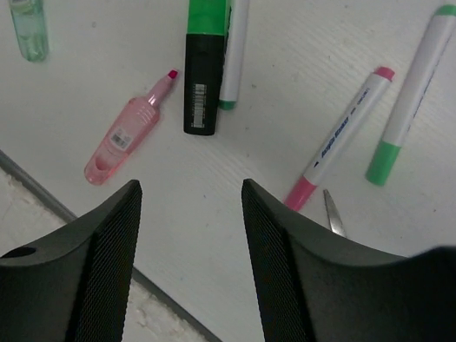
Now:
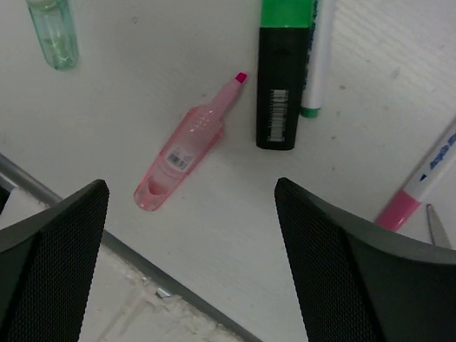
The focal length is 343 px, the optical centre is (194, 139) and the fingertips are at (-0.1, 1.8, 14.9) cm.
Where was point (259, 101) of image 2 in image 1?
[185, 93]
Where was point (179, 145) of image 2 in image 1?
[121, 128]
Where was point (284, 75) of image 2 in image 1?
[203, 72]
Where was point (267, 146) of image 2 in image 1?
[191, 131]
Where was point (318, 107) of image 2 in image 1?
[233, 100]
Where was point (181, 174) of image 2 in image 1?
[123, 152]
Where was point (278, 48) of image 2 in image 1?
[199, 50]
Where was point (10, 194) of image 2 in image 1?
out of view
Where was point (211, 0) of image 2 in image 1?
[152, 11]
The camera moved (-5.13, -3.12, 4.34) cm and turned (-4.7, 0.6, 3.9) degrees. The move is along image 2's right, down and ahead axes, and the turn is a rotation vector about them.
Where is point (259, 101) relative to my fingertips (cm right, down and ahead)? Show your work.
Match in image 1: (185, 93)
Lens distortion: small
Without the rotation = (185, 93) rotated by (4.7, -0.6, -3.9) degrees = (177, 65)
Shift in x = 177 − 259 = -82 px
Pixels from centre = 177 − 194 = -17 px
Depth = (focal length × move right − pixels from centre × move ahead) / shift = (343 × (-5.13) − (-17) × 4.34) / (-82) = (-1759.59 − (-73.78)) / (-82) = -1685.81 / (-82) = 20.6 cm
Right of the camera = (x − centre x) × depth / focal length = (259 − 194) × 20.6 / 343 = 3.9 cm
Down from the camera = (y − centre y) × depth / focal length = (101 − 139) × 20.6 / 343 = -2.3 cm
From the fingertips = (right, down, depth) − fingertips = (3.9, -2.3, 20.6) − (-0.1, 1.8, 14.9) = (4.0, -4.1, 5.7) cm
Would closing now pinch that exact spot? no
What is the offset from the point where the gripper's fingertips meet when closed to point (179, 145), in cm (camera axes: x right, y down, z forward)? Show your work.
Match in image 1: (121, 128)
Lens distortion: small
Without the rotation = (121, 128) rotated by (4.7, -0.6, -3.9) degrees = (115, 105)
Shift in x = 115 − 179 = -64 px
Pixels from centre = 115 − 194 = -79 px
Depth = (focal length × move right − pixels from centre × move ahead) / shift = (343 × (-5.13) − (-79) × 4.34) / (-64) = (-1759.59 − (-342.86)) / (-64) = -1416.73 / (-64) = 22.1 cm
Right of the camera = (x − centre x) × depth / focal length = (179 − 194) × 22.1 / 343 = -1.0 cm
Down from the camera = (y − centre y) × depth / focal length = (145 − 139) × 22.1 / 343 = 0.4 cm
From the fingertips = (right, down, depth) − fingertips = (-1.0, 0.4, 22.1) − (-0.1, 1.8, 14.9) = (-0.9, -1.4, 7.2) cm
Would closing now pinch that exact spot? no
